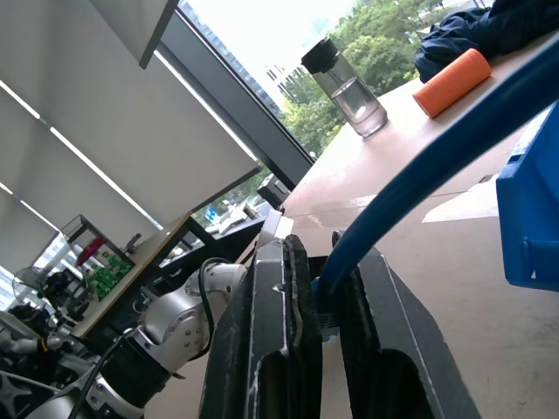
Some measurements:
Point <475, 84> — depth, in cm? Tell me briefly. From the lens, point <475, 84> is about 49.2 centimetres away.
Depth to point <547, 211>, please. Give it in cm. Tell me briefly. From the lens, point <547, 211> is about 19.9 centimetres away.
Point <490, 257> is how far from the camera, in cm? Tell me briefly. From the lens, point <490, 257> is about 25.4 centimetres away.
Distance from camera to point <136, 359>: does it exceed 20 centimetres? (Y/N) Y.
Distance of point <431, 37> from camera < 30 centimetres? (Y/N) N.
